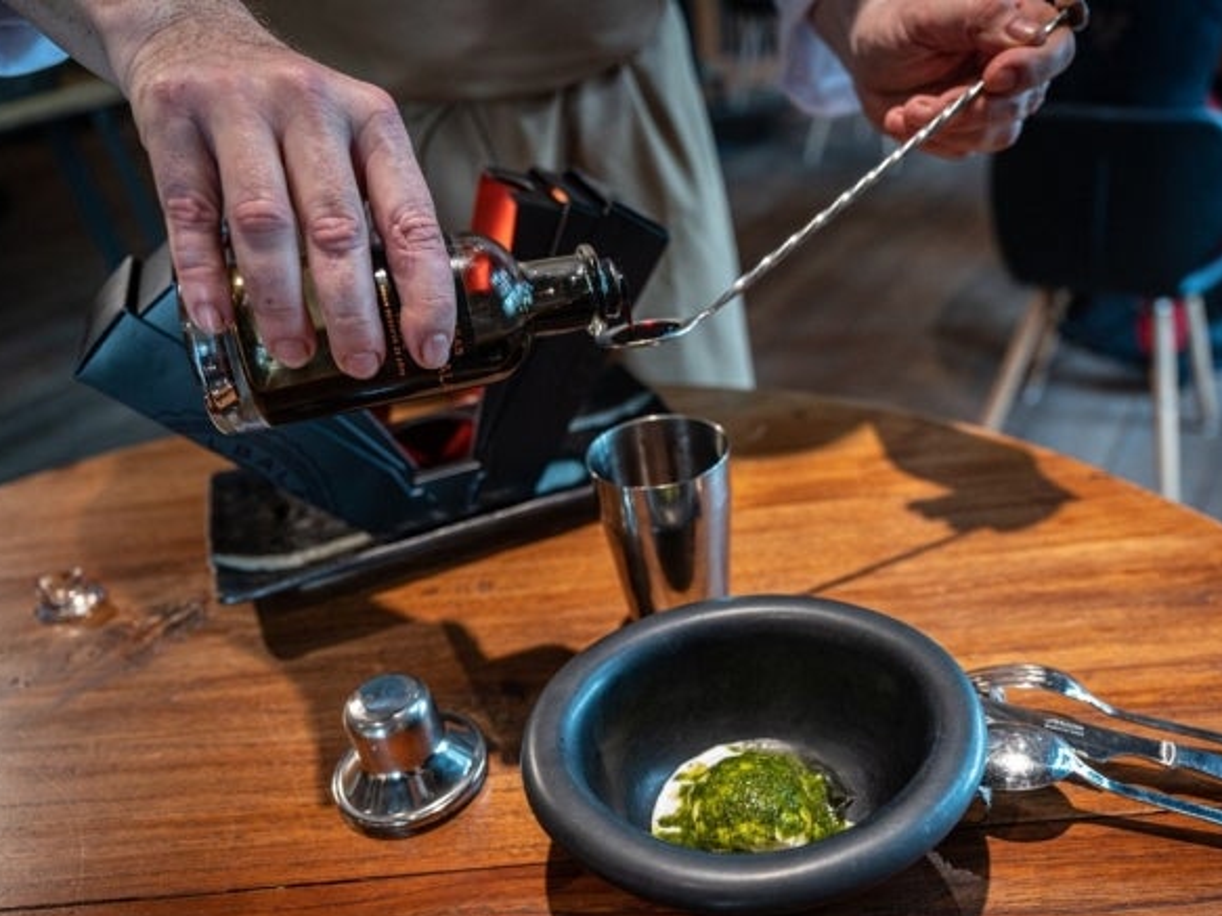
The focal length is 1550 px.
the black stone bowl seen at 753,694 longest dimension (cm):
17.3
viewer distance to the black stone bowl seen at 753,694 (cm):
61.6
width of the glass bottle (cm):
5.8
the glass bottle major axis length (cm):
16.5
